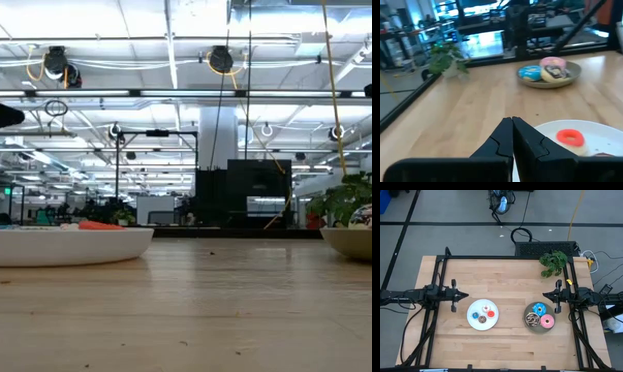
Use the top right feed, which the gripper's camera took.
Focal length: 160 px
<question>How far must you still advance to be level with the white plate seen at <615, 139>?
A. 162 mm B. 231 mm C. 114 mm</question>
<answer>C</answer>
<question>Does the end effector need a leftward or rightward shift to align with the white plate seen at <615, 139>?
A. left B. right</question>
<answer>B</answer>
